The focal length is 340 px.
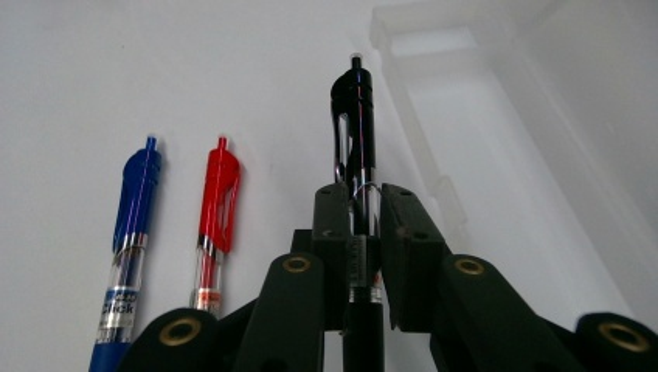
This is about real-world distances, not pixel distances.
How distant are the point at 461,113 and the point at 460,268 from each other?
14.3 centimetres

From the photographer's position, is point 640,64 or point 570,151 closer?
point 570,151

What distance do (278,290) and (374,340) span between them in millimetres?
31

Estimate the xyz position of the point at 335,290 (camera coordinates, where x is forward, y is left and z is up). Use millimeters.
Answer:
(76, -2, -24)

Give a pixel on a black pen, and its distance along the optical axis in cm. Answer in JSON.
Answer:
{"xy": [353, 117], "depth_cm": 10.9}

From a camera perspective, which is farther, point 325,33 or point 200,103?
point 325,33

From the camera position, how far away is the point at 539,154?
0.178 meters

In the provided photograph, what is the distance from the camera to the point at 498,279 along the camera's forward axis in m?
0.064

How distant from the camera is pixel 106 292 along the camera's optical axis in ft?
0.443

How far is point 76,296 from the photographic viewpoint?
5.59 inches

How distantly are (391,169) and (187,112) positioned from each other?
116 mm

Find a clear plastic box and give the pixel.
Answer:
(495, 155)

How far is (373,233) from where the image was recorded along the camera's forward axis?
0.093 metres

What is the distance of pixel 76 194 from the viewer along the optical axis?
6.40 inches

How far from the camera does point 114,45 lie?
0.677 feet

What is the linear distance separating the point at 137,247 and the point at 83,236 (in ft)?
0.105

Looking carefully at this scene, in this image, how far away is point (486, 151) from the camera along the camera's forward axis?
178 millimetres

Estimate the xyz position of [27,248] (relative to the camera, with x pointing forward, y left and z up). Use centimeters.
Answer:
(15.1, 13.6, -2.8)

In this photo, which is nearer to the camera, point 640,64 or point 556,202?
point 556,202
